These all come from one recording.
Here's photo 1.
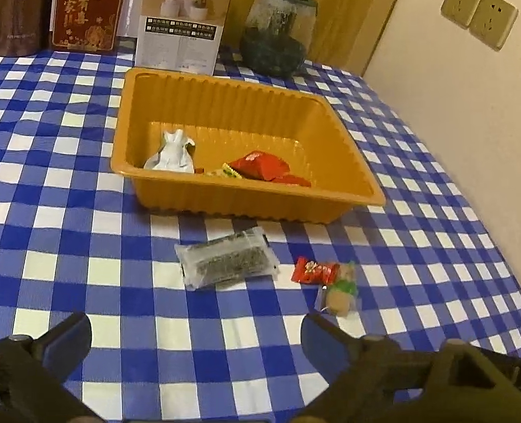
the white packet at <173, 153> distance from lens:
38 centimeters
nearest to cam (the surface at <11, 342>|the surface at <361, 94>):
the surface at <11, 342>
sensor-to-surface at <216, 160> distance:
45 centimeters
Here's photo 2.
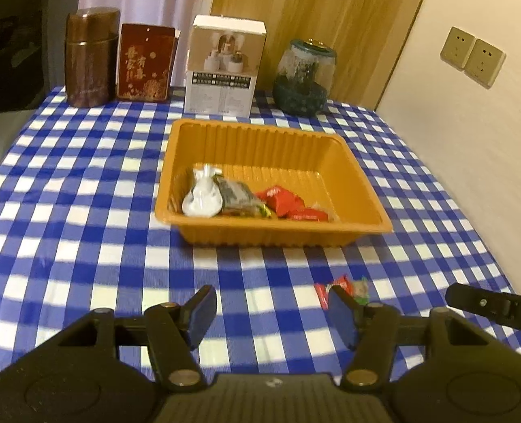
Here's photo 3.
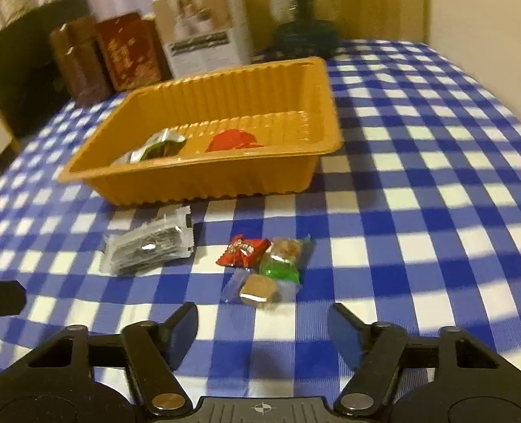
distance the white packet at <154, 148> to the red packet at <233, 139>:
10 centimeters
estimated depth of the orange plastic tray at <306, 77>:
37 centimeters
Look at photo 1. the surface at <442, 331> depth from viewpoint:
37 centimeters
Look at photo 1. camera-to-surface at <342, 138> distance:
46 centimeters
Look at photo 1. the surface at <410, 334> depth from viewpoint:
35 centimeters
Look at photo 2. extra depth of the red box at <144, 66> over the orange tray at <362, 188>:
11 centimeters
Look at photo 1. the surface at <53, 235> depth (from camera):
30 centimeters
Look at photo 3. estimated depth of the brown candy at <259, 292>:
21 centimeters
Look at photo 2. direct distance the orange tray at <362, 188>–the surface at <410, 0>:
59 centimeters
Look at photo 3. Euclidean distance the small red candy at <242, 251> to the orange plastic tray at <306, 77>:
25 centimeters
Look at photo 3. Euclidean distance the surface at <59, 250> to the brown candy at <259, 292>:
23 centimeters
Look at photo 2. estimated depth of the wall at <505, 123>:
42 centimeters
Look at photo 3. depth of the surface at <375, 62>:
51 centimeters
